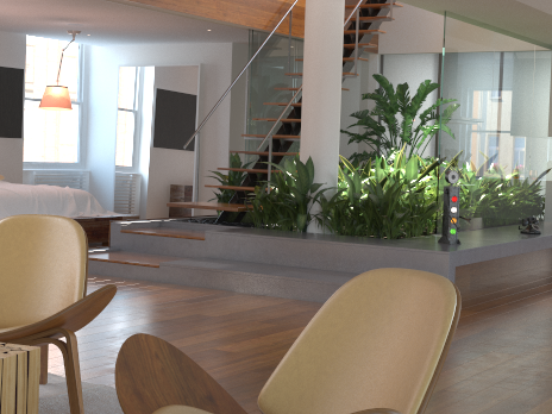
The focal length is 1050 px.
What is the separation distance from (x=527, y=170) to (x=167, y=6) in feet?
13.6

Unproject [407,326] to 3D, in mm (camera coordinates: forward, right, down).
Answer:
(2726, 336, 306)

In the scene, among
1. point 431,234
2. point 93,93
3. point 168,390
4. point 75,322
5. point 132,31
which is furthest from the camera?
point 93,93

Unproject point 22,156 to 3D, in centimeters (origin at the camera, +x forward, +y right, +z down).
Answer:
(1293, -314, -63)

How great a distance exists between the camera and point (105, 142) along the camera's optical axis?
46.1 feet

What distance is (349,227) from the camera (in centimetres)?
864

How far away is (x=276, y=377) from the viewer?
2.86 metres

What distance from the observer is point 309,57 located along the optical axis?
8.71 metres

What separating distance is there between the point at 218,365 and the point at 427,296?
249cm

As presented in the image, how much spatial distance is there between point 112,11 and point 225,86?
294 cm

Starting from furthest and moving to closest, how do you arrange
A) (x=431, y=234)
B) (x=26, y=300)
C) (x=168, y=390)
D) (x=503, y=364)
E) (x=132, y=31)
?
(x=132, y=31) → (x=431, y=234) → (x=503, y=364) → (x=26, y=300) → (x=168, y=390)

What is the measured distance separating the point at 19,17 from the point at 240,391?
750 centimetres

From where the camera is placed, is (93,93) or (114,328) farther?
(93,93)

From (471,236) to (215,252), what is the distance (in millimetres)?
2205

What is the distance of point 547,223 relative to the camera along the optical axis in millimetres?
11250

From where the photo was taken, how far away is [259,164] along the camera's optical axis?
1015 centimetres

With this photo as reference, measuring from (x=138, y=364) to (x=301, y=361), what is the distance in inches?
17.5

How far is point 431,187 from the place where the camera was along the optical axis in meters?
9.55

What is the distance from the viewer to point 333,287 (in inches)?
286

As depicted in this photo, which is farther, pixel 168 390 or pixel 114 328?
pixel 114 328

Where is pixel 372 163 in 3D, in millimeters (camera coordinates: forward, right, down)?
(13176, 1203, -542)

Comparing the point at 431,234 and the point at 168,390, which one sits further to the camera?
the point at 431,234

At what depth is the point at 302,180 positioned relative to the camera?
866 cm
